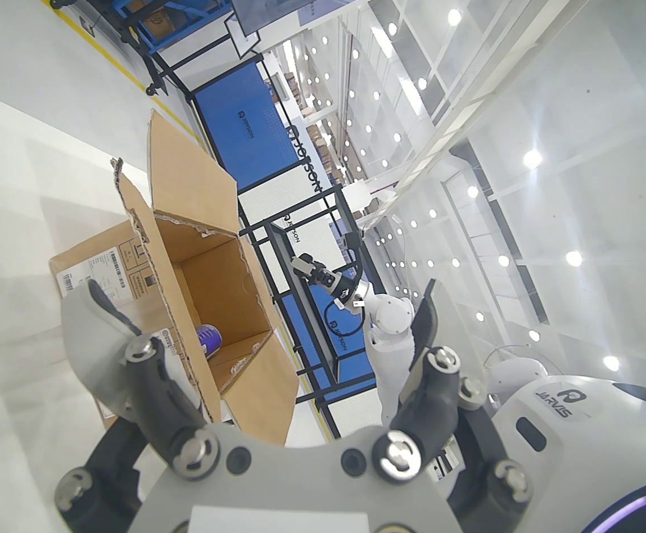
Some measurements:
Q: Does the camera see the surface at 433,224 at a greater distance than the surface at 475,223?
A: Yes.
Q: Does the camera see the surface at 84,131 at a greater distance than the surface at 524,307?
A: No.
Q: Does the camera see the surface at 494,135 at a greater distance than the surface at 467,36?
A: Yes.
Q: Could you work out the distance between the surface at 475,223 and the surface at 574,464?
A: 18.2 feet
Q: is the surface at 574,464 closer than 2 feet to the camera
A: Yes.
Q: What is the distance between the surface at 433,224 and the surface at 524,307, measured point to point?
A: The distance is about 7.5 feet.
